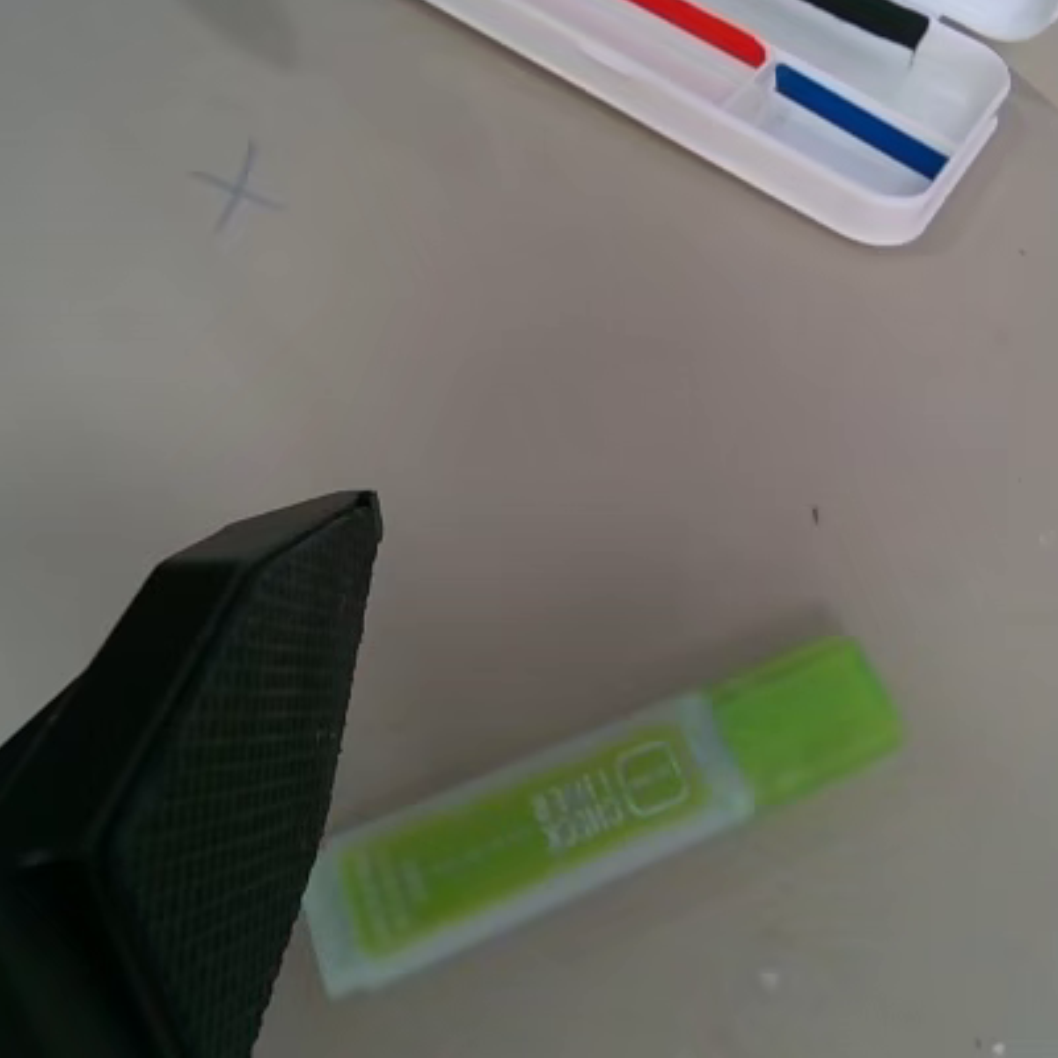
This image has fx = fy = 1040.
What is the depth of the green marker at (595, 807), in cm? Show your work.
Physical span ≈ 11.2 cm
Edge pixels: (311, 932), (879, 684)
Apparent span = √((879 − 311)² + (932 − 684)²) = 620 px
Depth = focal length × physical span ÷ apparent span = 1040 × 11.2 ÷ 620 = 18.8 cm
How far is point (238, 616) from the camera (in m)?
0.072
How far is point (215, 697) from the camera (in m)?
0.068
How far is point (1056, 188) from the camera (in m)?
0.307
